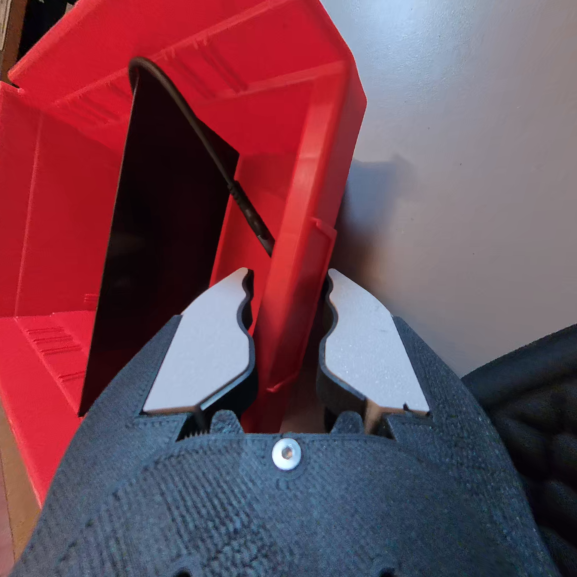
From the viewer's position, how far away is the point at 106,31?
0.108 metres

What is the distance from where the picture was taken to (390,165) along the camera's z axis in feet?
0.437

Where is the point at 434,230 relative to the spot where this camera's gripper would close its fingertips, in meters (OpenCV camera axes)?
(0.073, -0.020, -0.024)

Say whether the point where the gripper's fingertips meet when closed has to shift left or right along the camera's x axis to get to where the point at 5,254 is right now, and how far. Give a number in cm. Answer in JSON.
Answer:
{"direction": "left", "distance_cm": 25.5}

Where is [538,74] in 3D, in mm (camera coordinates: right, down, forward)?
(106, -91, 102)

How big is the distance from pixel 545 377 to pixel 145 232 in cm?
19.2

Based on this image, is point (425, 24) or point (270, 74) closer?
point (270, 74)

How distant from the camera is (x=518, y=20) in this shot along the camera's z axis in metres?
0.107

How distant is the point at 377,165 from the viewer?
137 mm

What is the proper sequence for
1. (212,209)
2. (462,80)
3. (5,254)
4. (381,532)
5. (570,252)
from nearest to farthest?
(381,532)
(570,252)
(462,80)
(212,209)
(5,254)

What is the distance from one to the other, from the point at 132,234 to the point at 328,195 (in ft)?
0.356

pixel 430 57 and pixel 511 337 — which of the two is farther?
pixel 430 57

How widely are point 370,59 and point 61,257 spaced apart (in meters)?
0.315

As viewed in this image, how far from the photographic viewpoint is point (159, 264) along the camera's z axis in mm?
153

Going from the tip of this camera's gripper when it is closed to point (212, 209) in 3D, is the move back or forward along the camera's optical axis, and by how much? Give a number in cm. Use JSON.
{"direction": "forward", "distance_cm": 2.8}

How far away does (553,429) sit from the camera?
0.081m

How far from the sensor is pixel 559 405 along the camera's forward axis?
0.266 feet

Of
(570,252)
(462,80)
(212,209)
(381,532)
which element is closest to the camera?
(381,532)

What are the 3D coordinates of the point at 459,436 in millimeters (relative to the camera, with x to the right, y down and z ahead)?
(40, 35, 57)

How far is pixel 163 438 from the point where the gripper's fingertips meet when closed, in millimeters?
103

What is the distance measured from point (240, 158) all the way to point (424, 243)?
0.454 ft

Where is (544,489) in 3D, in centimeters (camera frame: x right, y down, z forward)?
(8.6, 6.8, 8.1)

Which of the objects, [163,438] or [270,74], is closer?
[163,438]

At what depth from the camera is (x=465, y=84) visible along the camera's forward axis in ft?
0.382

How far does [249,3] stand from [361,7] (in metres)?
0.116

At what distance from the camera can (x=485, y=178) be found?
0.363 feet

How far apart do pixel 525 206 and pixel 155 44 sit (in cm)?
17.6
